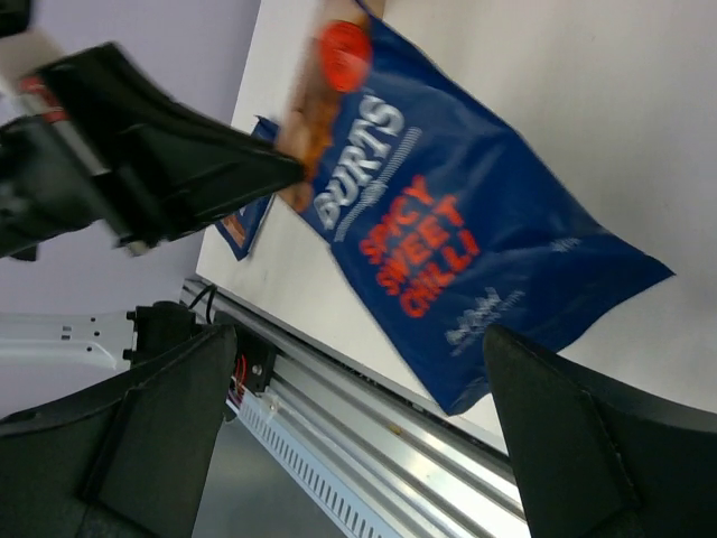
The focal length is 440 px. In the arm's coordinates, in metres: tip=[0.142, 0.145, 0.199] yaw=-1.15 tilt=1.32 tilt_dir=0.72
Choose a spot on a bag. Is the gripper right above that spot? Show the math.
Bag: at (456, 235)
Going straight down, the gripper lands at: (473, 347)
Gap right in the image ≈ 0.010 m (as if seen from straight overhead; perspective puts the point's pixel left of the landing spot)
Gap up in the image ≈ 0.043 m
Image right, in the arm's axes = (cos(yaw), sin(yaw)) = (cos(-1.15), sin(-1.15)) = (0.408, -0.913)
Image up, in the arm's axes = (-sin(yaw), cos(yaw)) = (0.913, 0.408)
Move = gap right * image right + gap up * image up = 0.010 * (0.408, -0.913) + 0.043 * (0.913, 0.408) = (0.043, 0.008) m
Goal = tip + move = (0.142, 0.145) + (0.043, 0.008) = (0.185, 0.153) m
Distance to move = sqrt(0.043^2 + 0.008^2) = 0.044 m
Lined up (within 0.02 m)? 0.044 >= 0.02, so no
